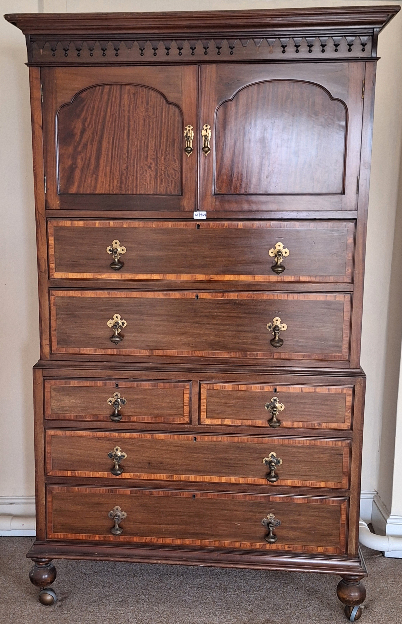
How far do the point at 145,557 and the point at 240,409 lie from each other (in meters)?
0.73

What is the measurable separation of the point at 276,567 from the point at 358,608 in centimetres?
40

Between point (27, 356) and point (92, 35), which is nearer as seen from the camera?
point (92, 35)

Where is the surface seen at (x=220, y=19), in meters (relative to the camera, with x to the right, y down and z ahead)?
(0.07, -1.02, 1.80)

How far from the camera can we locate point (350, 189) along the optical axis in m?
1.92

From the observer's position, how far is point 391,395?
262 cm

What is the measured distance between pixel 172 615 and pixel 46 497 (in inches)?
28.3

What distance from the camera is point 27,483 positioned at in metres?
2.81

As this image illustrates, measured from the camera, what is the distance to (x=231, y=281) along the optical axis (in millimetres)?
1996

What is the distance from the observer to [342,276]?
77.2 inches

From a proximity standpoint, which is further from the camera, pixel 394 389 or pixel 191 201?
pixel 394 389

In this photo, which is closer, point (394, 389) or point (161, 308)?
point (161, 308)

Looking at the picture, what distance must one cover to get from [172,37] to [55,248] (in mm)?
894

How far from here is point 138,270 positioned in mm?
2025

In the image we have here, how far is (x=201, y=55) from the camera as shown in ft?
6.18

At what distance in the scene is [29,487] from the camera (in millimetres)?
2812

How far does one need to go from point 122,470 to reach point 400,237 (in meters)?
1.69

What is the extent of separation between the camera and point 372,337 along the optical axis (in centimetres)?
267

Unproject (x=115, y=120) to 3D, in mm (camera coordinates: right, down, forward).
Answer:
(-324, -724, 1959)

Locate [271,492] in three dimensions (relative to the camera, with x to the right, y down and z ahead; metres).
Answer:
(0.28, 0.72, 2.07)

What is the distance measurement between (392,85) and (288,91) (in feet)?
2.80
